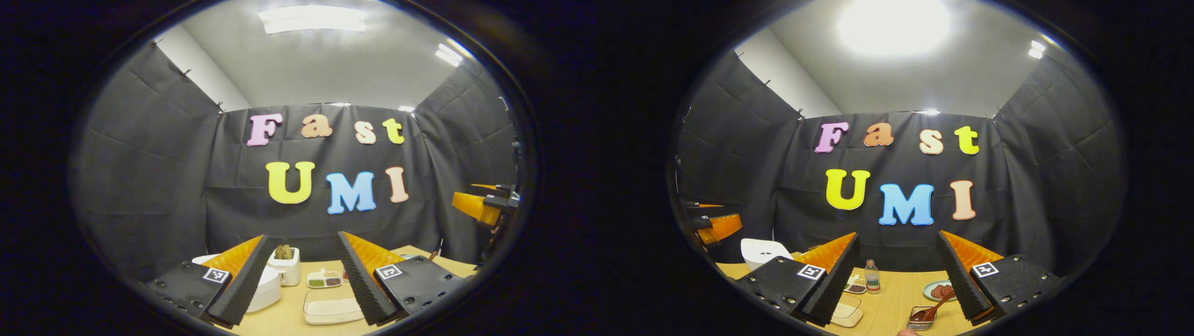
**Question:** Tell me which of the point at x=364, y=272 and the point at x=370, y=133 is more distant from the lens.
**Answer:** point at x=370, y=133

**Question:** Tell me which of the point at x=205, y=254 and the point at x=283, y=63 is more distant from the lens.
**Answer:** point at x=283, y=63

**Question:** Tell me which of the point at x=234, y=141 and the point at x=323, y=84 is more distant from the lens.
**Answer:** point at x=323, y=84

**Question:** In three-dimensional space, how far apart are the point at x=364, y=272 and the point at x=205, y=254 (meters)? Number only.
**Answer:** 0.995

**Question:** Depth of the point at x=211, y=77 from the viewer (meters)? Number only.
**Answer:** 1.364

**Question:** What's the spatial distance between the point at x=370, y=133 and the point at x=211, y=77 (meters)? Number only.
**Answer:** 2.065

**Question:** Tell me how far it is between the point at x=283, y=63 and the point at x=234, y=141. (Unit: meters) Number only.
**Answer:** 1.636

